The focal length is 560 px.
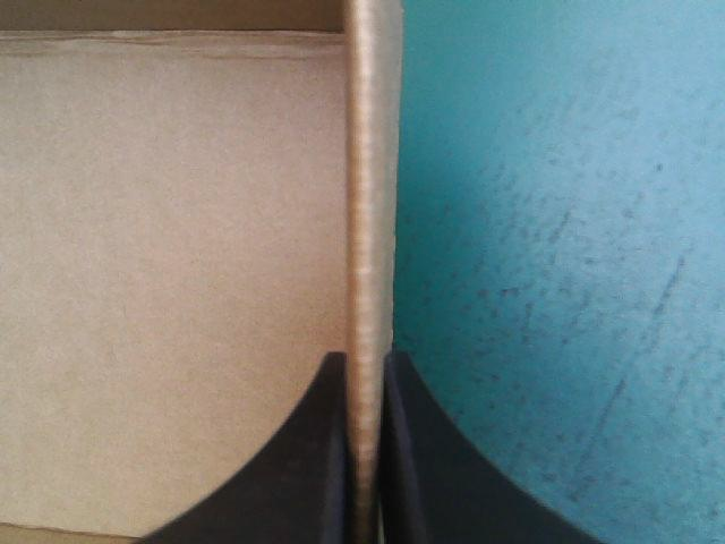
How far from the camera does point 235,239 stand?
18.1cm

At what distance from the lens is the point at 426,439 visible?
3.32 inches

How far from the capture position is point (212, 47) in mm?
175

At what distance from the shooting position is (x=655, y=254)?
0.754 feet

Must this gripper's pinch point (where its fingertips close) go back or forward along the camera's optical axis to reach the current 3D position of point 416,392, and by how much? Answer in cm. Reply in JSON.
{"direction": "back", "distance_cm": 2.3}

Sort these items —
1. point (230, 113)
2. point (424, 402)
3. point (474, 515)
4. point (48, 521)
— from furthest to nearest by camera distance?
point (48, 521), point (230, 113), point (424, 402), point (474, 515)

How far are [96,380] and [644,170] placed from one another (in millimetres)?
226

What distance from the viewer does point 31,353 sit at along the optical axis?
0.642 ft

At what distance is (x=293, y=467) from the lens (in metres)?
0.076

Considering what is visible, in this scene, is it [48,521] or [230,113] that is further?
[48,521]

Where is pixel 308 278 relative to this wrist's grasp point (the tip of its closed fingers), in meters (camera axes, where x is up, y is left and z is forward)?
(0.022, 0.018, 0.059)

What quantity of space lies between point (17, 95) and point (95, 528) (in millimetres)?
153

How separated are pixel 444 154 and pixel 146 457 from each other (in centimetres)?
17.7

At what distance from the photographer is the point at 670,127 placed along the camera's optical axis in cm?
23.4

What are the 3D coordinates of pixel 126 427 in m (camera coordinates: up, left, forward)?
(-0.063, 0.082, 0.196)

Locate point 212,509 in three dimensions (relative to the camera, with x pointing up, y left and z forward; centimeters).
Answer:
(-3.1, 1.7, 6.5)

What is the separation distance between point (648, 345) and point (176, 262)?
7.26 inches

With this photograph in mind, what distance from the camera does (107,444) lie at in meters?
0.198

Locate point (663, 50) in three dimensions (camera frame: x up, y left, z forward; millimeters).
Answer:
(82, -127, 238)

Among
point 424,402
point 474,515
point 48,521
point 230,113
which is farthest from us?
point 48,521

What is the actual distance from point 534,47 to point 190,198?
0.171m

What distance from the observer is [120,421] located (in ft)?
0.643

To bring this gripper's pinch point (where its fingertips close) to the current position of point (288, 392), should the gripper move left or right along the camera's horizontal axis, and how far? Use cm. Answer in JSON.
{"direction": "left", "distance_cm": 2.6}

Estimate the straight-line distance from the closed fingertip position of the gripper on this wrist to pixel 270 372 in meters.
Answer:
0.073

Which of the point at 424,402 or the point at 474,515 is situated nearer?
the point at 474,515

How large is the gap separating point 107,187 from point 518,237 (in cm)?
16.6
